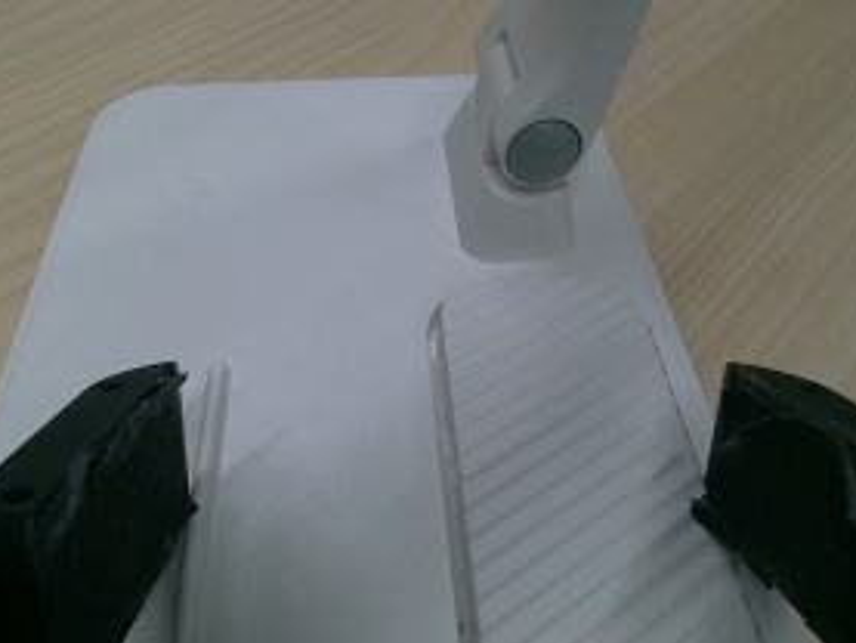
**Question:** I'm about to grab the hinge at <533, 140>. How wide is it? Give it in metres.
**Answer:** 0.014 m

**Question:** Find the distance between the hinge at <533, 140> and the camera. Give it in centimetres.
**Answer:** 12.9 cm

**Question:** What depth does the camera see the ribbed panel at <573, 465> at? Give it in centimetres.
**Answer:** 12.2 cm

